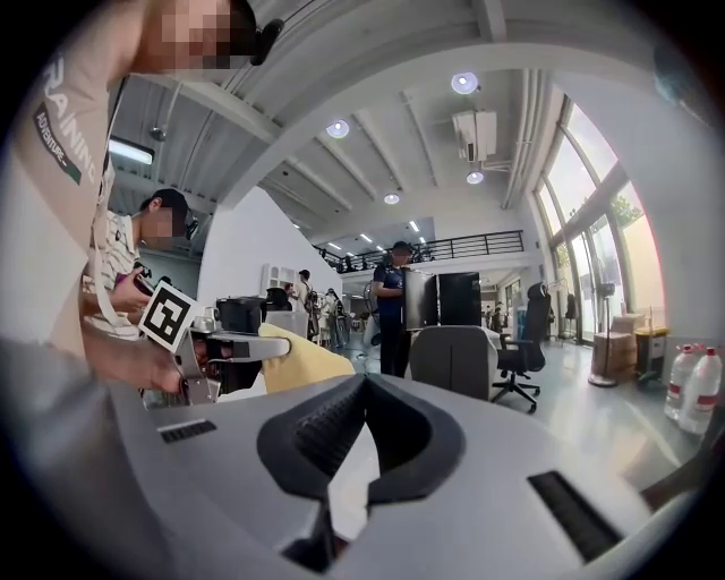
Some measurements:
The depth of point (378, 255) exceeds that of point (235, 376) by 738 cm.
The camera sees point (320, 148) at a depth of 469 cm.
The 3D distance between point (432, 323) and point (235, 376) comes to 137 cm.
From where the picture was taken, point (241, 152) is about 133 cm away.
